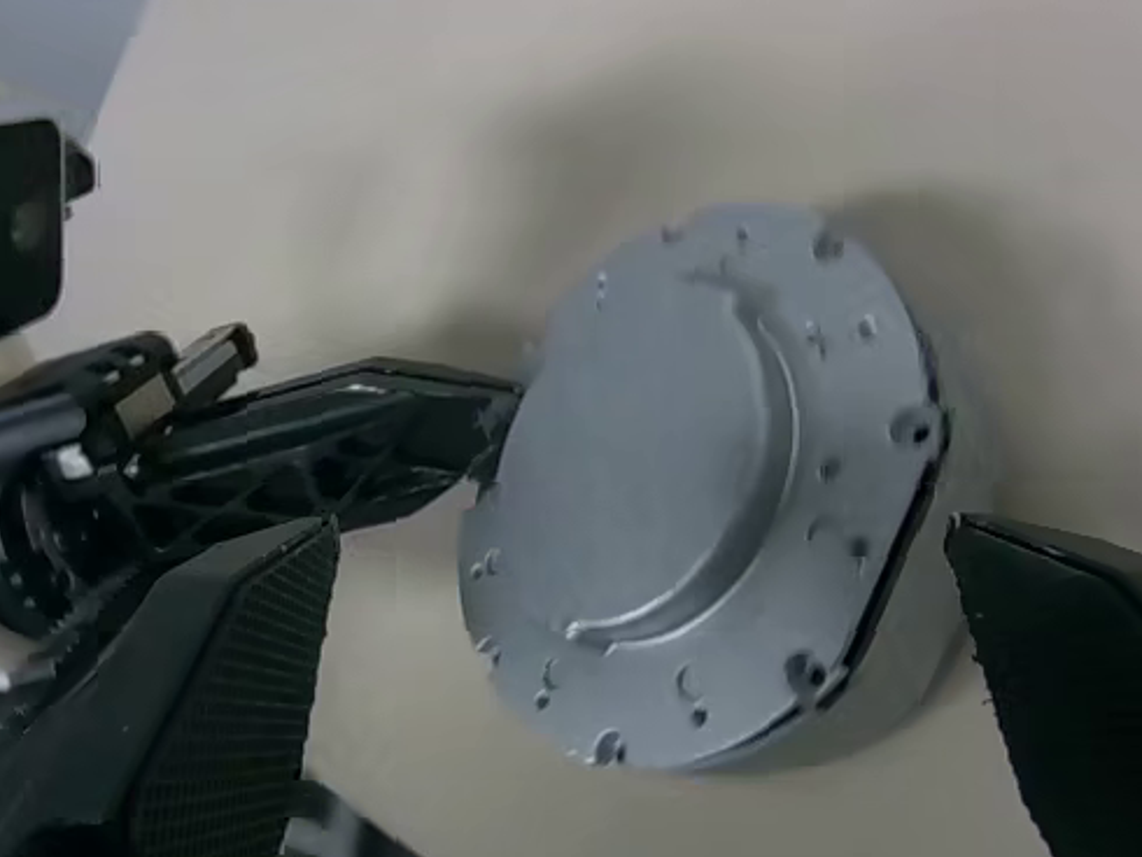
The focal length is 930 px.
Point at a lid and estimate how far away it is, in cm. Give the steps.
Pixel: (709, 469)
Opposite edges: (628, 766), (854, 240)
Apparent size = √((854 - 628)² + (766 - 240)²) = 572 px
True size ≈ 8.2 cm
Depth = focal length · true size / apparent size = 930 · 8.2 / 572 = 13.3 cm
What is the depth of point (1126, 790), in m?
0.070
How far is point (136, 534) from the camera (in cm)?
16.8
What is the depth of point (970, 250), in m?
0.154
